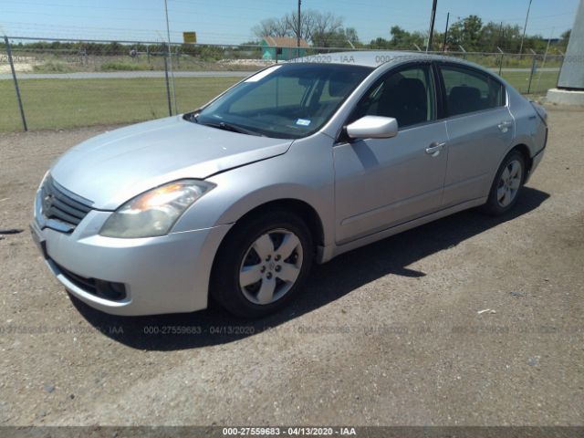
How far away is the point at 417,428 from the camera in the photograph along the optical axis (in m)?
2.21

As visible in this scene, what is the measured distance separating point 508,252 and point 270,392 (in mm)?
2785

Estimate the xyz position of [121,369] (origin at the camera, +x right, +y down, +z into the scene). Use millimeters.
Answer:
(-956, 843, 2572)

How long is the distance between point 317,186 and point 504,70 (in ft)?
98.6

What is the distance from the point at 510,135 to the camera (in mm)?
4559

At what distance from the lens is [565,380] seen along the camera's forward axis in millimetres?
2555

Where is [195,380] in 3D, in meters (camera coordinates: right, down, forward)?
(-0.52, 0.88, 2.49)

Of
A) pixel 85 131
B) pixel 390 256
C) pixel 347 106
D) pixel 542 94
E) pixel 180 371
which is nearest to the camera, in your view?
pixel 180 371

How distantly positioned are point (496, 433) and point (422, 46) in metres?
50.4

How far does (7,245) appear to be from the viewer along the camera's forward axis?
4016 mm

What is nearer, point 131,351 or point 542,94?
point 131,351

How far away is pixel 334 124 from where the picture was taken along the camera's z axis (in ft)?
10.5

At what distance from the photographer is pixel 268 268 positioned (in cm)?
298

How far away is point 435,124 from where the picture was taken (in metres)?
3.84

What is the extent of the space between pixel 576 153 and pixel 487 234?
4.89 metres

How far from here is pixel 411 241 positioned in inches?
172

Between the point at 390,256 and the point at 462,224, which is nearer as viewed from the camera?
the point at 390,256

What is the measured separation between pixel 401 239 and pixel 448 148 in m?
1.00

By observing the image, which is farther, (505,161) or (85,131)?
(85,131)

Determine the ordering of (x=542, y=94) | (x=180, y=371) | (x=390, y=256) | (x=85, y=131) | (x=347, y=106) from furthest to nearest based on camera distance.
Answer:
(x=542, y=94) > (x=85, y=131) > (x=390, y=256) > (x=347, y=106) > (x=180, y=371)

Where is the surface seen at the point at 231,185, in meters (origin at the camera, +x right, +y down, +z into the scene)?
(-0.35, -0.19, 2.67)

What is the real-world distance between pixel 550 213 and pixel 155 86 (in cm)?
1663

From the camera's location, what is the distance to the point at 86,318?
3.03 m
